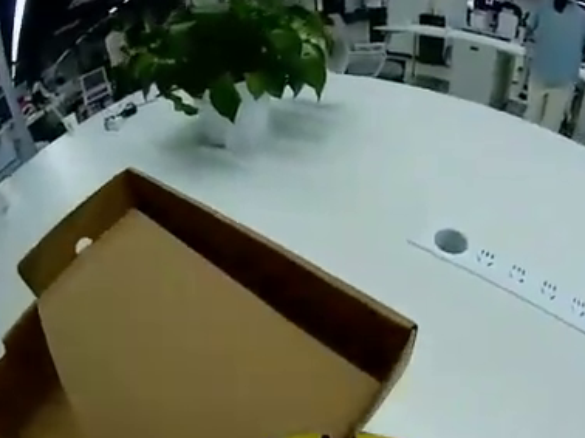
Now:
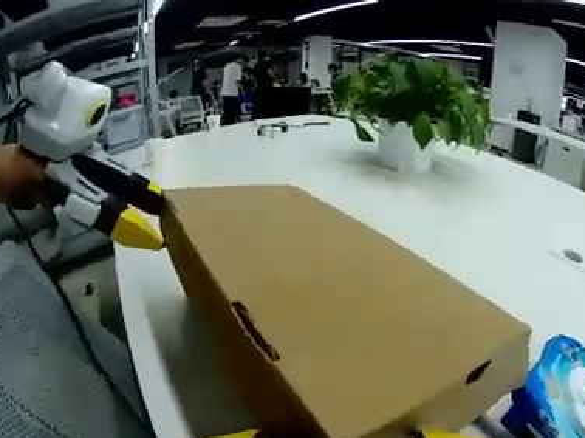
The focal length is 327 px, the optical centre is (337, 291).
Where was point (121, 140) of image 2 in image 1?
[1, 165]
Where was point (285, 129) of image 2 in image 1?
[131, 112]
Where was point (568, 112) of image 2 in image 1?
[476, 9]
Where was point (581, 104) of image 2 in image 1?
[490, 1]
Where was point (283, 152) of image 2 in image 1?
[116, 152]
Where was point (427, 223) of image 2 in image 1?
hidden
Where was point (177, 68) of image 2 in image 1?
[63, 52]
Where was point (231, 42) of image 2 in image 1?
[109, 11]
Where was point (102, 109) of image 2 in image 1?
moved
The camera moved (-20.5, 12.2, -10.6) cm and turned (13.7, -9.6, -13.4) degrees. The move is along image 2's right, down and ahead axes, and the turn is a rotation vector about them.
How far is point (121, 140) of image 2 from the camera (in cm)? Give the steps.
Same point in image 1: (1, 165)
Lens distortion: too large to triangulate
Depth by eye ≈ 168.7 cm
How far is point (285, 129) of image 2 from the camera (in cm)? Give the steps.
Same point in image 1: (131, 112)
Lens distortion: too large to triangulate
Depth by eye ≈ 121.3 cm
